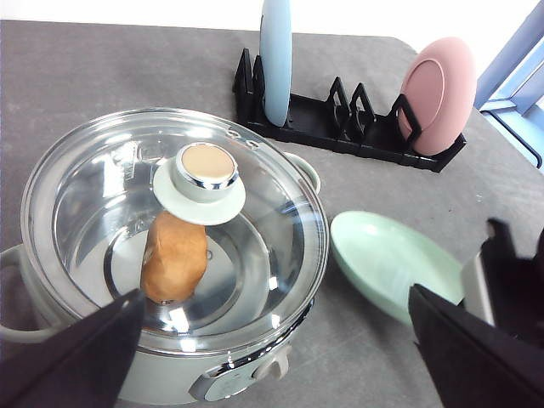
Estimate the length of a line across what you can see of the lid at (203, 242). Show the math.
True size ≈ 23.9 cm
Edges: (37, 165), (314, 294)
Size in the image = √((314 − 37)² + (294 − 165)²) = 306 px
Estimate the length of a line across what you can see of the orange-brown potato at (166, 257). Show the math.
True size ≈ 5.5 cm
Edges: (145, 253), (205, 265)
Size in the image = √((205 − 145)² + (265 − 253)²) = 61 px
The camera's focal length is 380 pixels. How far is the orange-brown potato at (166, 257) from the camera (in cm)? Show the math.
Distance from the camera = focal length × true size / size in the image = 380 × 5.5 / 61 = 34.3 cm
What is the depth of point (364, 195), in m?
0.64
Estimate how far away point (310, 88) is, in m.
0.79
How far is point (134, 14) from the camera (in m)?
0.71
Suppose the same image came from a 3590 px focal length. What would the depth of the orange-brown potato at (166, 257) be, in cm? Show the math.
Distance from the camera = focal length × true size / size in the image = 3590 × 5.5 / 61 = 323.7 cm
